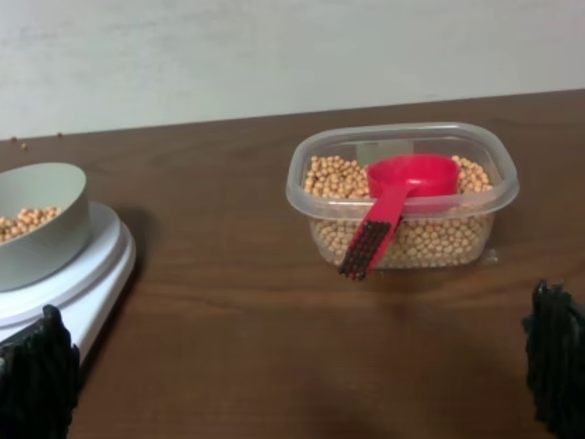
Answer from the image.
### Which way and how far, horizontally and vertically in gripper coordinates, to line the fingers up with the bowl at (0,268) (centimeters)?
19.2 cm to the left, 10.7 cm down

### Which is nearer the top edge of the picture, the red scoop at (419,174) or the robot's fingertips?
the red scoop at (419,174)

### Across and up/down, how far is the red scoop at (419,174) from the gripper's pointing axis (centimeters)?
9.5 cm to the right, 6.4 cm down

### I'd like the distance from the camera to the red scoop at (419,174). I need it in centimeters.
33.6 cm

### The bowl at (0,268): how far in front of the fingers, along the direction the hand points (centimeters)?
17.9 cm

